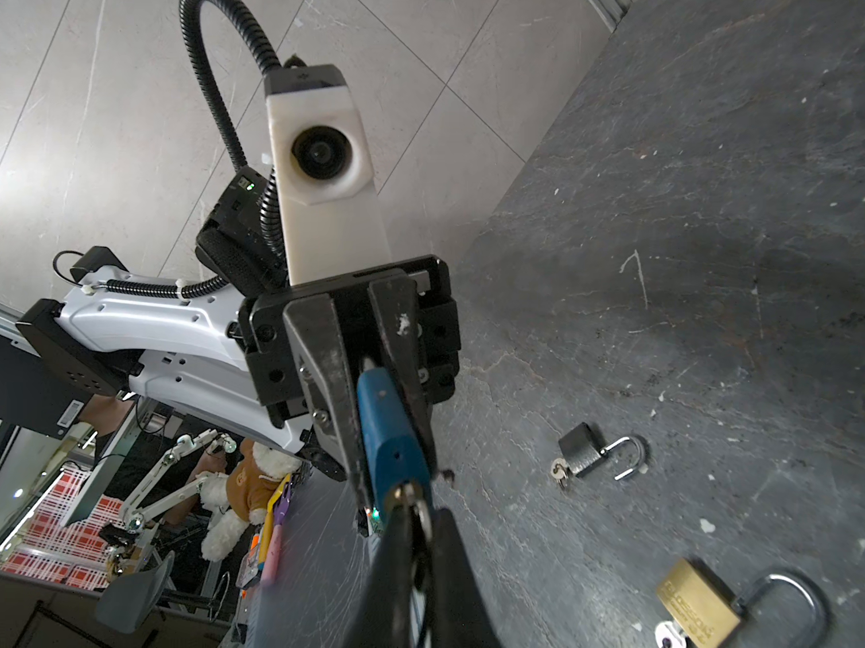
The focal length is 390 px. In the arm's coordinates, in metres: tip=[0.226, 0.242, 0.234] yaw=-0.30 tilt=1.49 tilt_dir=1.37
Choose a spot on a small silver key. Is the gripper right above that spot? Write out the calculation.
Small silver key: pixel (424, 520)
Going straight down, the gripper lands: below the picture
Offset right in the picture ≈ 0.009 m
Offset up in the picture ≈ -0.005 m, after correcting for the viewing angle (in raw pixels, the point is above the landing spot)
Picture right, in the arm's axes = (cos(yaw), sin(yaw)) = (cos(-0.30), sin(-0.30)) = (0.955, -0.296)
Picture up, in the arm's axes = (-sin(yaw), cos(yaw)) = (0.296, 0.955)
Move = offset right × picture right + offset up × picture up = 0.009 × (0.955, -0.296) + (-0.005) × (0.296, 0.955) = (0.007, -0.007) m
Target = tip + move = (0.226, 0.242) + (0.007, -0.007) = (0.233, 0.235) m
Length of the move = √(0.007² + (-0.007)²) = 0.010 m
Lined up (within 0.02 m)? 0.010 < 0.02, so yes
